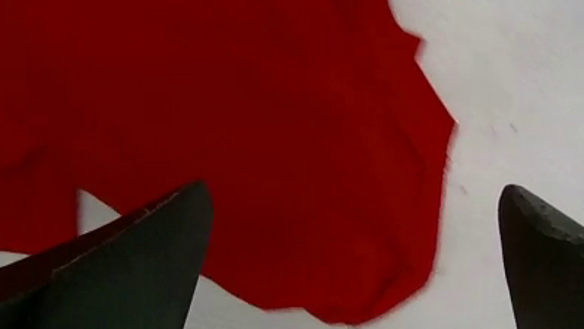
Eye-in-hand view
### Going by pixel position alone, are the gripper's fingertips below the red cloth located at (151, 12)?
Yes.

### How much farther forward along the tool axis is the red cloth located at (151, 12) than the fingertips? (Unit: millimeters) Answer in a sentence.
Projected onto the approach axis, the distance from the fingertips to the red cloth located at (151, 12) comes to 114 mm.

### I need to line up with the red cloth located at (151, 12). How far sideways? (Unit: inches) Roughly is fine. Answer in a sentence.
The side-to-side move that centers the gripper on the red cloth located at (151, 12) is 4 in left.

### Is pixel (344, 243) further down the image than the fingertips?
Yes.

